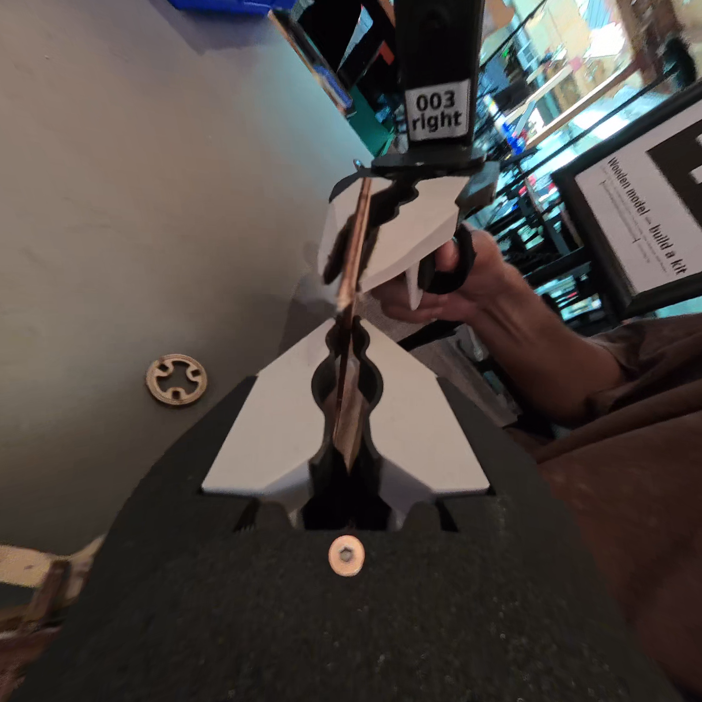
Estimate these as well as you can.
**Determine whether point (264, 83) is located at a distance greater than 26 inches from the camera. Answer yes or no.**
No

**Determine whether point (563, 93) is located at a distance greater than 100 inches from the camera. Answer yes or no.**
Yes

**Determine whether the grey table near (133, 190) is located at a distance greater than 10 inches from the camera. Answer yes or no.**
No

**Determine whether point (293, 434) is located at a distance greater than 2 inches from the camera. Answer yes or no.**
Yes

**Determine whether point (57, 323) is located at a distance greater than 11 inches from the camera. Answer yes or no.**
No

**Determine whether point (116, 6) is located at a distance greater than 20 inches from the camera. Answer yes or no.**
No

